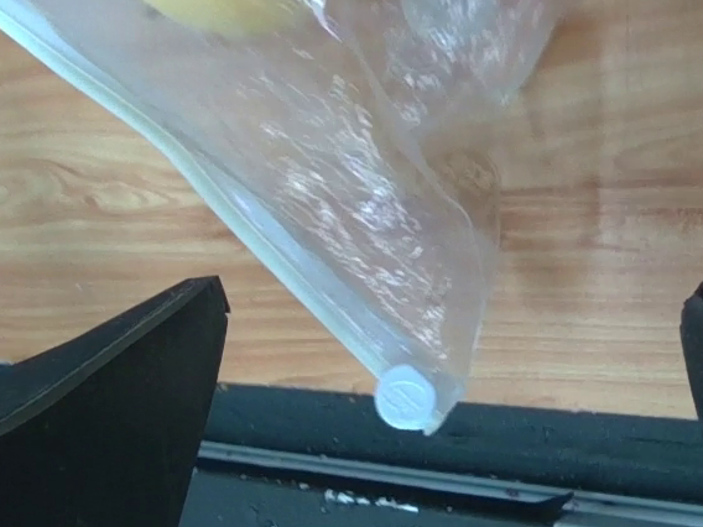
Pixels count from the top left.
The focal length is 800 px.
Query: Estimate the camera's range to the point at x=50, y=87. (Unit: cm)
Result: 32.2
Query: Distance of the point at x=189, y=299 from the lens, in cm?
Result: 13.9
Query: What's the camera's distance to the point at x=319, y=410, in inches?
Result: 11.8
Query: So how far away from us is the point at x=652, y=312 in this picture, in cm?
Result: 21.4
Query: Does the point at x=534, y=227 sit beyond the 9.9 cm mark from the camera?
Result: Yep
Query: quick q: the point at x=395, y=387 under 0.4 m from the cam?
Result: Yep
